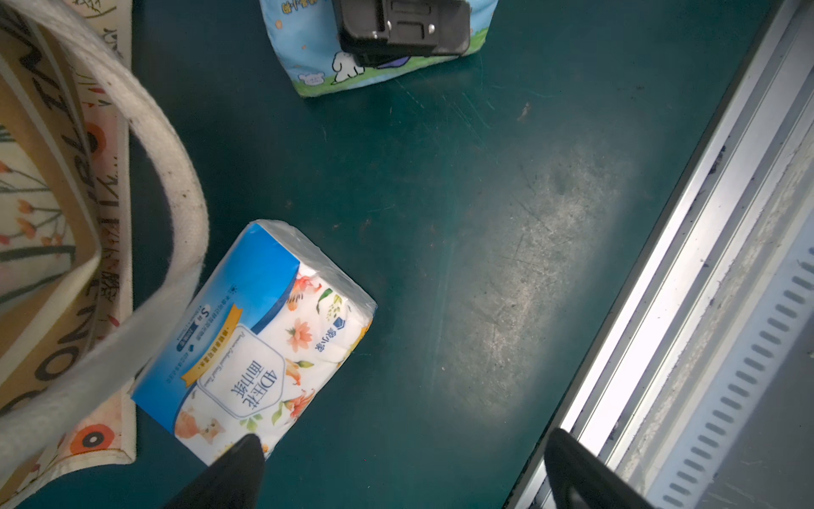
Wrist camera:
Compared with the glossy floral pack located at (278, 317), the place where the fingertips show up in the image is lower.
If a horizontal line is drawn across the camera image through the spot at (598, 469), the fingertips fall above it.
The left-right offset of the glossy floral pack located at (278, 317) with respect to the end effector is 7cm to the left.
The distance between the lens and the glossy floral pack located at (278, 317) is 15cm.
